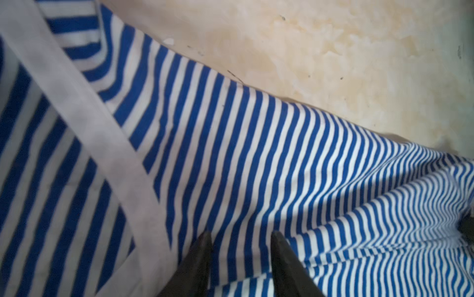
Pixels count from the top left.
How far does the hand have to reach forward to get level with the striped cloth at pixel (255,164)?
about 36mm
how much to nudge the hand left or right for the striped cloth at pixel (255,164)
right by 13mm
